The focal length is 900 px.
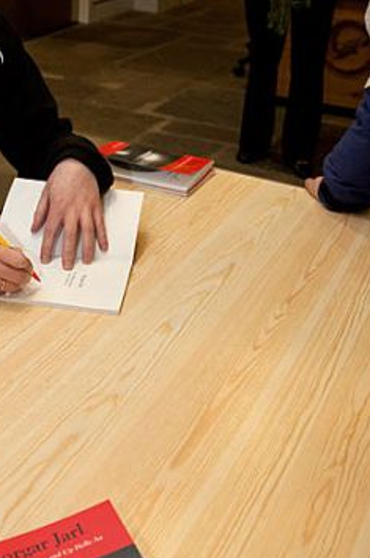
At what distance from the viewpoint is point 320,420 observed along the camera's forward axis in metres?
1.12

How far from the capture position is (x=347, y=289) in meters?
1.45

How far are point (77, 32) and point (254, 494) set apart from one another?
6293 millimetres

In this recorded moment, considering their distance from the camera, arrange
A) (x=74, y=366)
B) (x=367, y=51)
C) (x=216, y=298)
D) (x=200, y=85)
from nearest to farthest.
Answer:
(x=74, y=366), (x=216, y=298), (x=367, y=51), (x=200, y=85)

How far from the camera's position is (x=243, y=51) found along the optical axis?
21.3 ft

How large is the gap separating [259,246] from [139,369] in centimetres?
47

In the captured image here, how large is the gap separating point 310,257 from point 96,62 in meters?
4.66

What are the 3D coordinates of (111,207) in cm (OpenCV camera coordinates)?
(-13, -13, 159)

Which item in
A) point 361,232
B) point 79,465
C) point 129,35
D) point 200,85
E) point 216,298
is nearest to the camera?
point 79,465

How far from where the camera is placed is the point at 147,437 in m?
1.05

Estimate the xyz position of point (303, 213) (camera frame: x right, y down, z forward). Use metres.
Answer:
(0.22, -0.12, 1.72)

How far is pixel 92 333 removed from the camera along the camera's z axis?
1.25 metres

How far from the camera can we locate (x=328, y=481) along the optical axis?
1.01 m

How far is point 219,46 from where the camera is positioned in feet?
21.8

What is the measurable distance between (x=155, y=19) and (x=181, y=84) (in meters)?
2.22

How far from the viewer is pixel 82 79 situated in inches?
215

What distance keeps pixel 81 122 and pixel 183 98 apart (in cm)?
85

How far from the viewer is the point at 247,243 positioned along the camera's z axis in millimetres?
1576

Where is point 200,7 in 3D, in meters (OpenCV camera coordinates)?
(0.15, -2.52, 8.25)

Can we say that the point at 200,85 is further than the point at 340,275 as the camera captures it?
Yes

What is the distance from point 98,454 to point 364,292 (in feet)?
1.97

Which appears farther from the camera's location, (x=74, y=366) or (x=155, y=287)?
(x=155, y=287)
